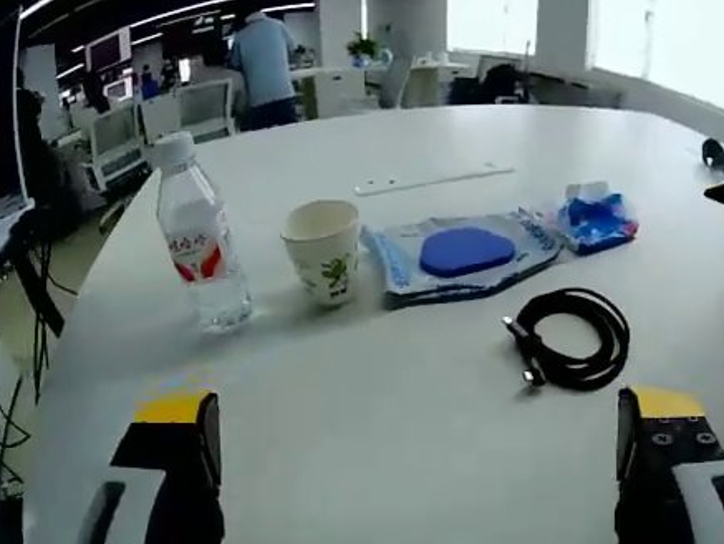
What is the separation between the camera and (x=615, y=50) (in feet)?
5.778

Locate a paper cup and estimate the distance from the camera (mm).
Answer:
[322, 251], 285 mm

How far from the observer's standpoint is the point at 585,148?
2.279 feet

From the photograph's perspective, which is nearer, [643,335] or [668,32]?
[643,335]

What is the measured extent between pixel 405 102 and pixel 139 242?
3.115 m

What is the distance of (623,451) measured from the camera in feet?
0.239

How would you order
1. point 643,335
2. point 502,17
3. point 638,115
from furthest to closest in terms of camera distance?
1. point 502,17
2. point 638,115
3. point 643,335

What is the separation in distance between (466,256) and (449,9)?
15.365ft

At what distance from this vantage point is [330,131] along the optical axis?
85.9 cm

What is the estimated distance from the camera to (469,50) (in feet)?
11.342

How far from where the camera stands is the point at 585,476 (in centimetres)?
16.6

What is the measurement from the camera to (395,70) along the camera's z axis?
6.881 feet

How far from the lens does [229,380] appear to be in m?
0.266

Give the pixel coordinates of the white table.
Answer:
[390,437]

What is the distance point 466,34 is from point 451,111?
139.19 inches

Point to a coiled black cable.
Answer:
[567,334]

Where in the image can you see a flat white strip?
[424,181]

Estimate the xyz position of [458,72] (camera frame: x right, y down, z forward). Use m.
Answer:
(0.893, -1.938, 2.920)

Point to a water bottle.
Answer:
(201, 238)

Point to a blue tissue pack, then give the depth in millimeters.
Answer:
(597, 216), 392 millimeters

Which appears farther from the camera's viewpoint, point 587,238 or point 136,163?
point 136,163

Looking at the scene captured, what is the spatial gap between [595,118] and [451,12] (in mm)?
3732

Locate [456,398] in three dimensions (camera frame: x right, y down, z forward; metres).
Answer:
(0.066, 0.093, 0.237)
